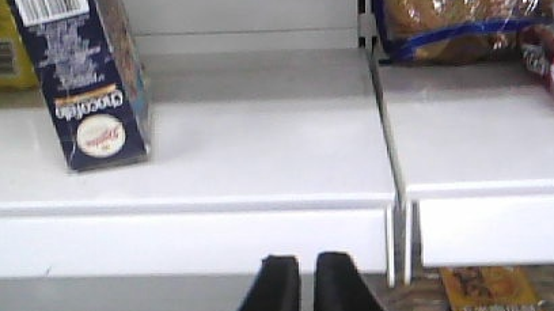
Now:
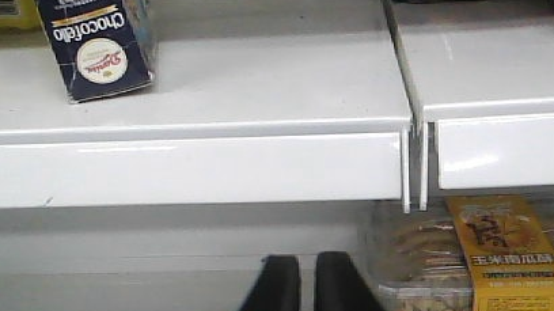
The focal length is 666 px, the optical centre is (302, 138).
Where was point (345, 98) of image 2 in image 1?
[333, 173]
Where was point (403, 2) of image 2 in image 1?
[389, 65]
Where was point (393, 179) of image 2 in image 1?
[378, 255]
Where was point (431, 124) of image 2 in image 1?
[414, 204]
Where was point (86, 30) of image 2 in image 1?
[86, 109]
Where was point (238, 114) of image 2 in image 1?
[231, 190]
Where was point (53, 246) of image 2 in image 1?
[42, 295]
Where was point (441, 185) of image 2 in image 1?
[424, 262]
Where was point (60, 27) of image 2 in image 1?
[62, 106]
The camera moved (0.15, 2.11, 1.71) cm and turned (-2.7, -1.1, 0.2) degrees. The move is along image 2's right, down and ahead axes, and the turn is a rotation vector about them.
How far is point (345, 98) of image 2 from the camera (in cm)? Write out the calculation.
In image 1: (333, 173)
Lens distortion: small
Corrected for the turn = (333, 173) rotated by (2.7, 1.1, -0.2) degrees = (346, 141)
Disparity in y = 141 - 98 = 43 px
Pixels from centre = 141 - 138 = 3 px
Depth = (focal length × move down - pixels from centre × move ahead) / disparity = (666 × 2.11 - 3 × 1.71) / 43 = (1405.26 - 5.13) / 43 = 1400.13 / 43 = 32.6 cm
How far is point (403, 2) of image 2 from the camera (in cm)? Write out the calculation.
In image 1: (389, 65)
Lens distortion: small
Corrected for the turn = (389, 65) rotated by (2.7, 1.1, -0.2) degrees = (402, 32)
Disparity in y = 32 - 2 = 30 px
Pixels from centre = 32 - 138 = -106 px
Depth = (focal length × move down - pixels from centre × move ahead) / disparity = (666 × 2.11 - (-106) × 1.71) / 30 = (1405.26 - (-181.26)) / 30 = 1586.52 / 30 = 52.9 cm
